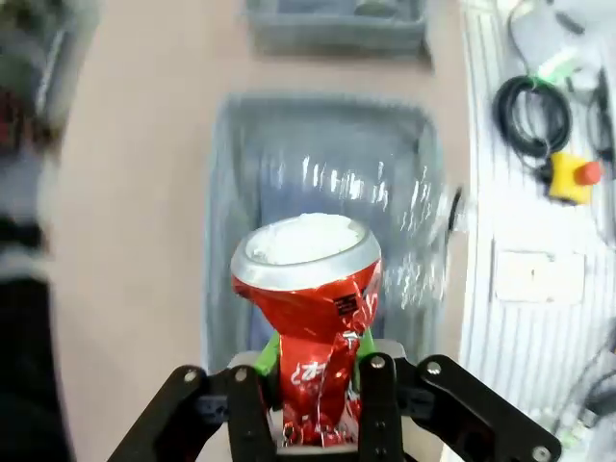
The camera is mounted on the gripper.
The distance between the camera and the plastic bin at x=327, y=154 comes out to 39.3 centimeters.
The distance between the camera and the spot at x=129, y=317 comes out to 42.4 centimeters.
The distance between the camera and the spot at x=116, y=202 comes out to 43.4 centimeters.
